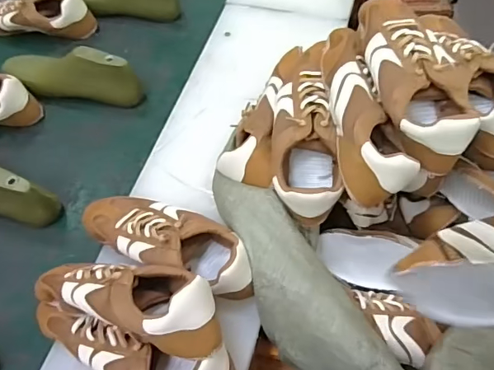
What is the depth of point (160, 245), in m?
0.569
